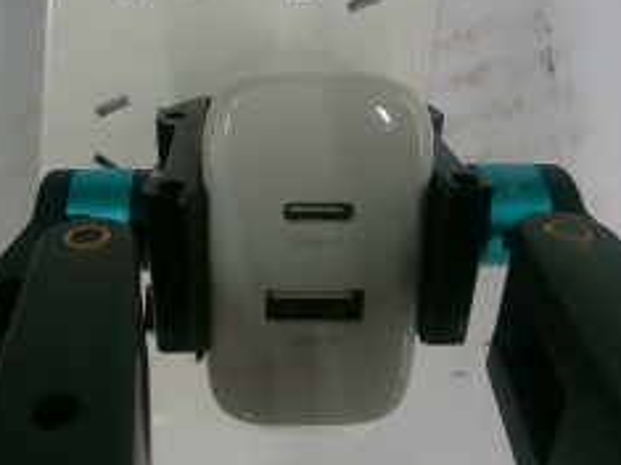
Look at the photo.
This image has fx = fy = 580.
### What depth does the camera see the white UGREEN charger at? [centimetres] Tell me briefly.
Looking through the camera, the white UGREEN charger is about 8.6cm away.

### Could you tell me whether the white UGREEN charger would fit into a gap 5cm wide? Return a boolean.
true

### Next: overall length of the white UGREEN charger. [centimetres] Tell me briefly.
The length of the white UGREEN charger is about 5.8cm.

